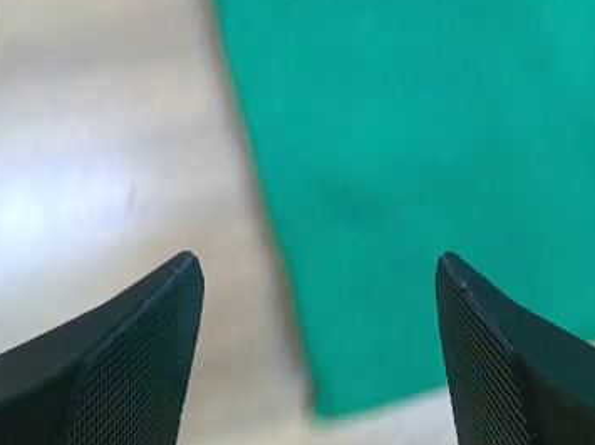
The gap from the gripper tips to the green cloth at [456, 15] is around 19.5 centimetres.
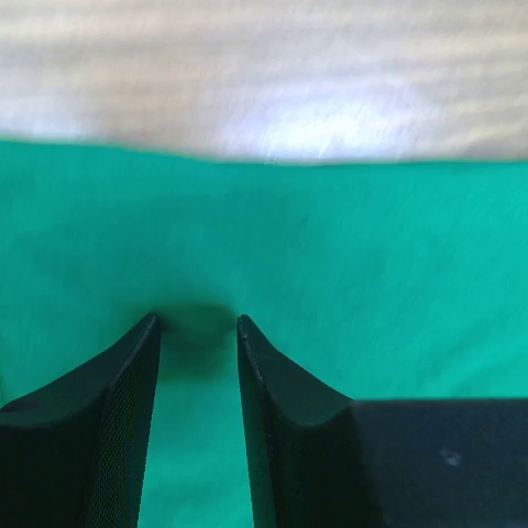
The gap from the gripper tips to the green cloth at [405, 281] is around 8.2 centimetres.
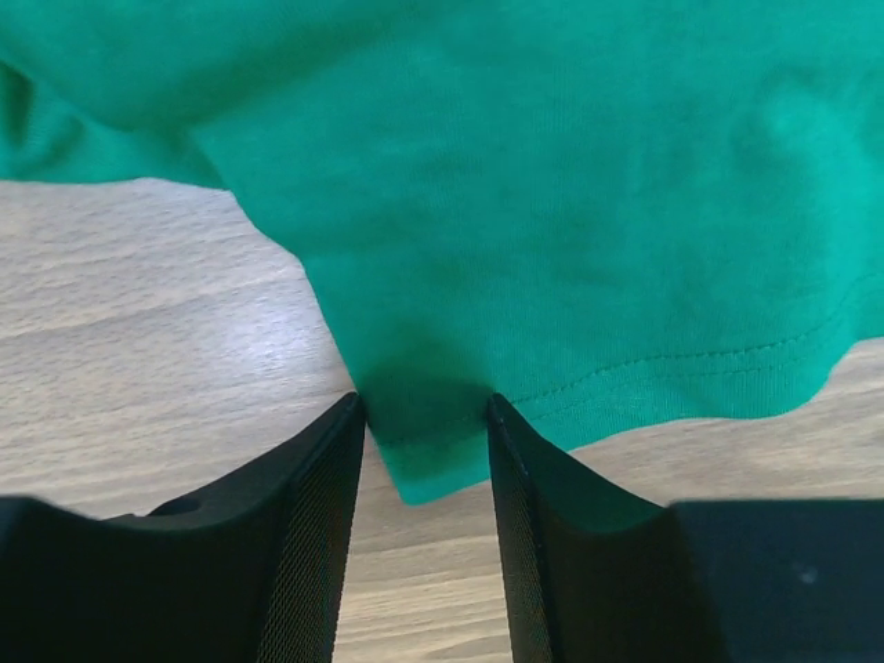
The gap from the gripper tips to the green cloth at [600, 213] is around 6.8 centimetres.
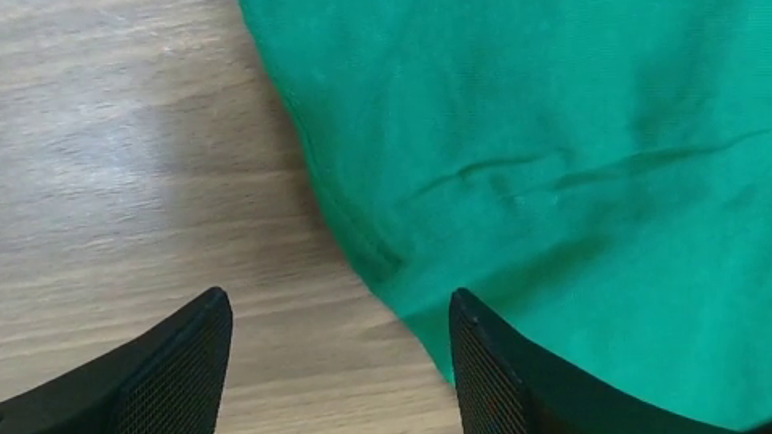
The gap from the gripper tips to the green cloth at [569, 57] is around 8.1 centimetres.
